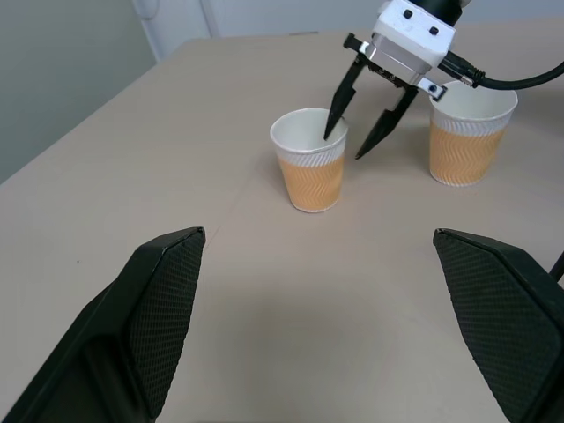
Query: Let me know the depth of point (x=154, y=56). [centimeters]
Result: approximately 103.5 centimeters
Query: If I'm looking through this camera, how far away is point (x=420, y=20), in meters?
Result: approximately 0.237 meters
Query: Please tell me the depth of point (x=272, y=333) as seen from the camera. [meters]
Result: approximately 0.279 meters
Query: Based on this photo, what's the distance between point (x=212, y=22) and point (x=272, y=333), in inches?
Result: approximately 35.1 inches
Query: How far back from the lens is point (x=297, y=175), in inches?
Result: approximately 12.7 inches
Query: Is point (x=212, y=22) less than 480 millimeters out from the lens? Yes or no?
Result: no
